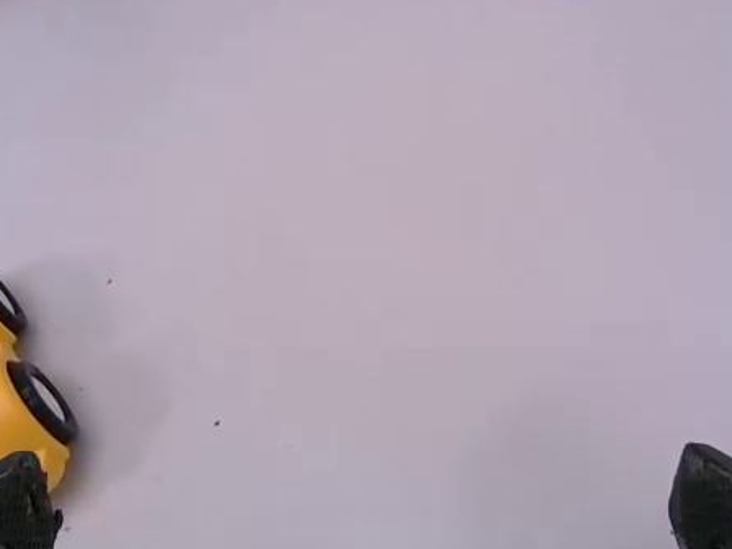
Depth of the spot at pixel (687, 151) from the viewer, in m?
Answer: 0.215 meters
Can you tell how far the spot at pixel (111, 48) is from the camera, in m?
Answer: 0.302 meters
Of the spot at pixel (384, 107) and the spot at pixel (376, 368), which has the smaller depth?
Answer: The spot at pixel (376, 368)
In this image, is the spot at pixel (123, 138) over 0.1 meters away from the camera?
Answer: Yes
Checking: how far is the spot at pixel (384, 107) from the spot at pixel (687, 151), in m?
Answer: 0.109 meters
From the camera, how far is the spot at pixel (156, 226), in m?
Answer: 0.230 meters
How far from the spot at pixel (111, 48) is the spot at pixel (123, 138), in m?
Answer: 0.070 meters
how far away is the spot at pixel (696, 526) from the camera in this shot
Give it in m.
Answer: 0.090 meters
